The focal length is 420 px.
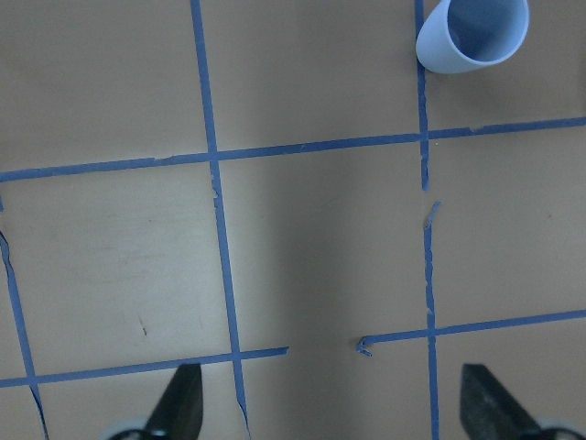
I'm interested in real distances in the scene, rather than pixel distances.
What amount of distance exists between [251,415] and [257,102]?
0.38m

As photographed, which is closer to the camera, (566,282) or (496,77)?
(496,77)

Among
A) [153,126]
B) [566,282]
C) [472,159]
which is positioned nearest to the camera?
[153,126]

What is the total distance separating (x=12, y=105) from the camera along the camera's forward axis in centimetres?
45.4

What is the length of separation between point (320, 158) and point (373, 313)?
19.9cm

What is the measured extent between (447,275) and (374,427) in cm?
21.6

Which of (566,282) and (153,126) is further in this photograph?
(566,282)

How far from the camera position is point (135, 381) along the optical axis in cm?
51.1

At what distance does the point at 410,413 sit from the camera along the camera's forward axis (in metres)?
0.54

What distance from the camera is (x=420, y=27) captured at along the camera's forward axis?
1.549 feet

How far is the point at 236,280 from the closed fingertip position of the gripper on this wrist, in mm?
351

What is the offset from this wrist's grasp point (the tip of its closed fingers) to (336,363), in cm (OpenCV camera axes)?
(3.8, 11.8, 36.5)

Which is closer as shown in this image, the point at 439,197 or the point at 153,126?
the point at 153,126

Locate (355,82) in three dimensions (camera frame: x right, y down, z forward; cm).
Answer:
(6.7, -15.5, 47.6)

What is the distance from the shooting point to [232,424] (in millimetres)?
529

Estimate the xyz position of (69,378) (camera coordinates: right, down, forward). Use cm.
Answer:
(-27.0, 18.6, 50.5)

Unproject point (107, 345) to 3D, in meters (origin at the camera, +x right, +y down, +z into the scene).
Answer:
(-0.222, 0.146, 0.502)

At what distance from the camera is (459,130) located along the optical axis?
0.49 meters

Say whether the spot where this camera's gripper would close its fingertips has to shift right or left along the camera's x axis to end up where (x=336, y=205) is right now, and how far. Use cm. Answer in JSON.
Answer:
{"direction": "right", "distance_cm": 3.5}

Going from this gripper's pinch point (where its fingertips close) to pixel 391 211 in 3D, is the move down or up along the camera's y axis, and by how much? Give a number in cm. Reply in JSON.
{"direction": "up", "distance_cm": 7.0}

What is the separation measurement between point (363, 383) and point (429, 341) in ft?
0.32

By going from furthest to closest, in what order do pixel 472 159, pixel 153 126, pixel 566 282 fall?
pixel 566 282
pixel 472 159
pixel 153 126

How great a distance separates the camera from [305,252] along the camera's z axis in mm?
502

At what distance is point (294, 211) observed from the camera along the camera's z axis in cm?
49.3

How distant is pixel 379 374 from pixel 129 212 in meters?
0.36

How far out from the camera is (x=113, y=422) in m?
0.52

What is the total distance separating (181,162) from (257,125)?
95 millimetres
